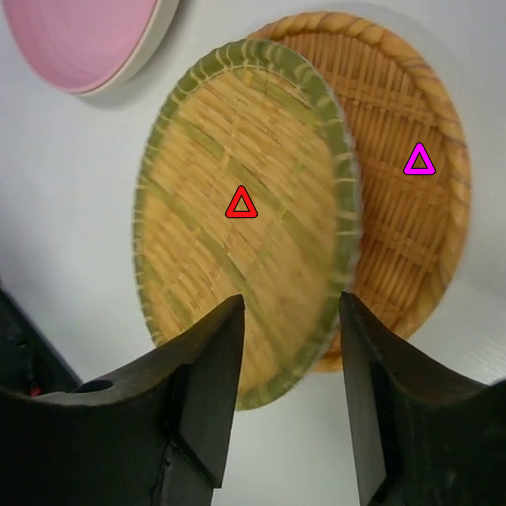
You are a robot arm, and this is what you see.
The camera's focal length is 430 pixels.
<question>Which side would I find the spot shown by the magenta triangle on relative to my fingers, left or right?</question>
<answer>right</answer>
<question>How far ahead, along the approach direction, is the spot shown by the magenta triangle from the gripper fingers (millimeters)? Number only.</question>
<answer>62</answer>
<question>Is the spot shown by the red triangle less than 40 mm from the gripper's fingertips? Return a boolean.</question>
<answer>false</answer>
